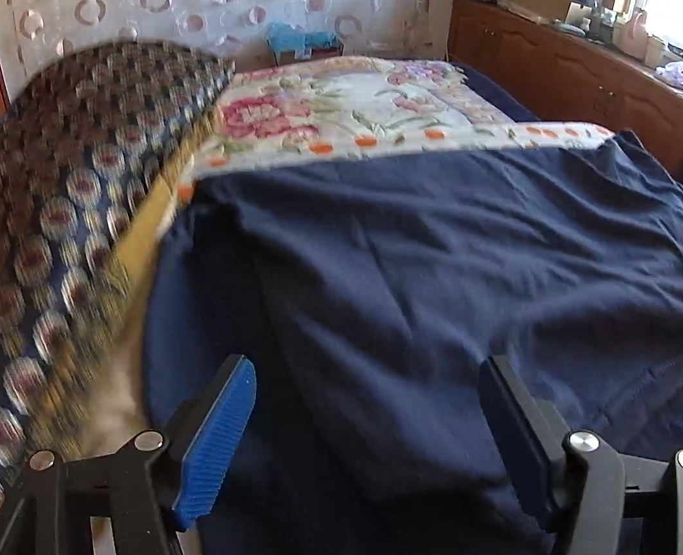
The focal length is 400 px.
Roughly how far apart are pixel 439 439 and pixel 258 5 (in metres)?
2.01

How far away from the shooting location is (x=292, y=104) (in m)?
1.01

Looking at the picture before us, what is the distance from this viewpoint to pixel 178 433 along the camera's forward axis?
0.258 ft

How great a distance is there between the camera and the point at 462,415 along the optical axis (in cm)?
15.9

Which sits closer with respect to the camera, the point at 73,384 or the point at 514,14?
the point at 73,384

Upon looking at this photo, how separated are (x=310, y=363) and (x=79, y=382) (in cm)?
10.1

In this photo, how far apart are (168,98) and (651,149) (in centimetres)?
150.7

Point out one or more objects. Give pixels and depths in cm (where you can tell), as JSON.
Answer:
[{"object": "navy blue garment", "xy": [441, 282], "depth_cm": 21.1}, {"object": "patterned dark pillow", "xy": [21, 230]}]

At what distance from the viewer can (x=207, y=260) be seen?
0.715 ft

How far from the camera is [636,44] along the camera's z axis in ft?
3.66

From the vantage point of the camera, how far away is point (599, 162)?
324 mm

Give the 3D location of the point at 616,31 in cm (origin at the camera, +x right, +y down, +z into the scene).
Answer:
(121.9, -110.3, 121.7)

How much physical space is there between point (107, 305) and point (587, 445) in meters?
0.18

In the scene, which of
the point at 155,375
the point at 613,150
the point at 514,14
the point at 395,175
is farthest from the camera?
the point at 514,14

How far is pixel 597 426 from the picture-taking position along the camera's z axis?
0.16 m

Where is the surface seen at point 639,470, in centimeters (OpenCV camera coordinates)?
(6.3, 4.2, 6.0)

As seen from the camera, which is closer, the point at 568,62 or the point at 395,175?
the point at 395,175

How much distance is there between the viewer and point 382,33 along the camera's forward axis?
70.95 inches
